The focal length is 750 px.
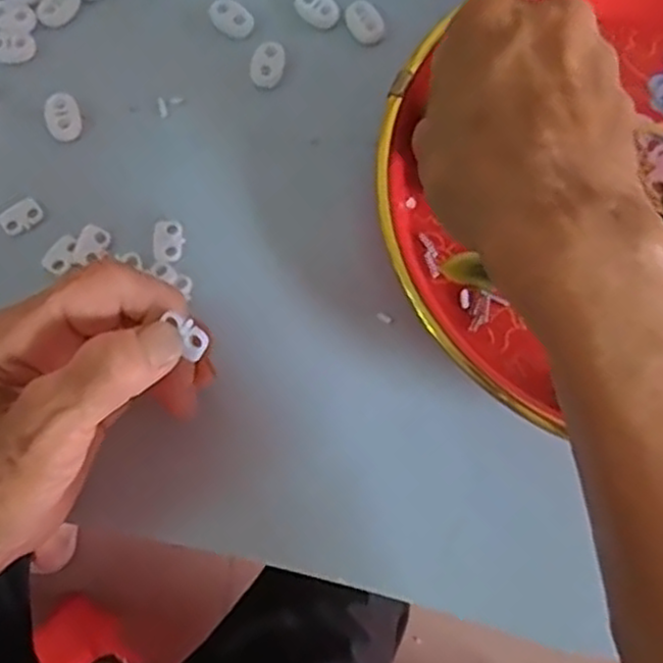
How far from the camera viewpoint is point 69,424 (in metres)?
0.225

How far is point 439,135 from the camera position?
0.243 metres

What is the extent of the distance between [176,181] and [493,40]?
0.149 metres

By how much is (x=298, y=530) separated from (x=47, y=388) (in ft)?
0.411

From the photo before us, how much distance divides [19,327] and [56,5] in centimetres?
18.7

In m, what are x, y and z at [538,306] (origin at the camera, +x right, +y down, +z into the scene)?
(0.058, -0.007, 0.217)

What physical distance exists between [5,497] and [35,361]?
1.76 inches

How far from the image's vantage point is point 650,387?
204mm

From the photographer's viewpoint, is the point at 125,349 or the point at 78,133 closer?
the point at 125,349

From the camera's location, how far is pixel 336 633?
0.504 metres

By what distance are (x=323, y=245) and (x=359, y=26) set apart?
109 millimetres

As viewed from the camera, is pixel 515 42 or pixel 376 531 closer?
pixel 515 42

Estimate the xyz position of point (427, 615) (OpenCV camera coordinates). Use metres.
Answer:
(0.123, 0.366, 0.964)

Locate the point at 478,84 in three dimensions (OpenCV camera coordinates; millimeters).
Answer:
(45, -76, 237)

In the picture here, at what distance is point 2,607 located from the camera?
1.471 feet

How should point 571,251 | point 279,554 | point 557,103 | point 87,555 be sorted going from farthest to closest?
point 87,555, point 279,554, point 557,103, point 571,251

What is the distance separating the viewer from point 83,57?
339 mm

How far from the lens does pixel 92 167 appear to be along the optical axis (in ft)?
1.067

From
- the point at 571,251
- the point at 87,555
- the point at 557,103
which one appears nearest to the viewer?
the point at 571,251

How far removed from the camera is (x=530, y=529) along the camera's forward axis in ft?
0.946

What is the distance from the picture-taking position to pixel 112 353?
22.9 centimetres

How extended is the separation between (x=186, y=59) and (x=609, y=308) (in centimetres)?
22.8

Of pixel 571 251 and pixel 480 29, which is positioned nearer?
pixel 571 251
